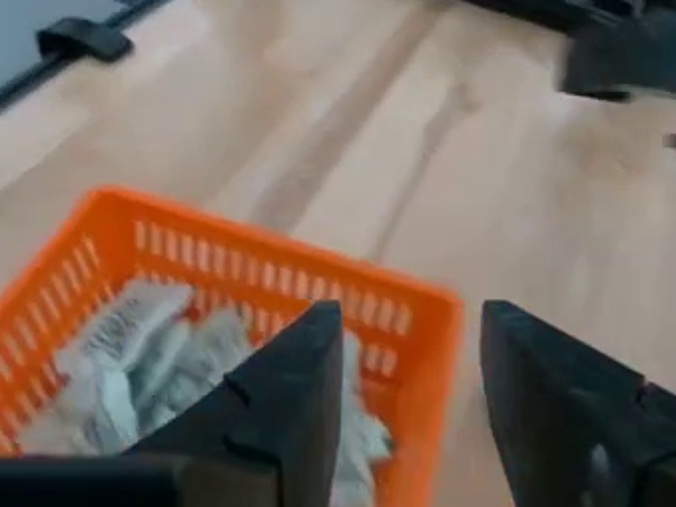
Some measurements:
[request] How much extra distance from the camera does the spot at pixel x=40, y=2 have compared with the spot at pixel x=455, y=410? Round it.
[reply] around 160 centimetres
[request] What's the camera depth reading for the spot at pixel x=631, y=332? Round it.
[reply] around 32 centimetres
[request] If you stretched a string from the spot at pixel x=455, y=410 straight to the spot at pixel x=40, y=2, how long would it be? Round it.
[reply] around 202 centimetres
[request] depth of the spot at pixel x=353, y=84
Round it.
[reply] around 43 centimetres
[request] How far do you reckon the spot at pixel x=50, y=450 is from the spot at pixel x=631, y=332? Round it.
[reply] around 26 centimetres
[request] What distance separates the spot at pixel x=50, y=450 from the camera? Round it.
[reply] around 23 centimetres
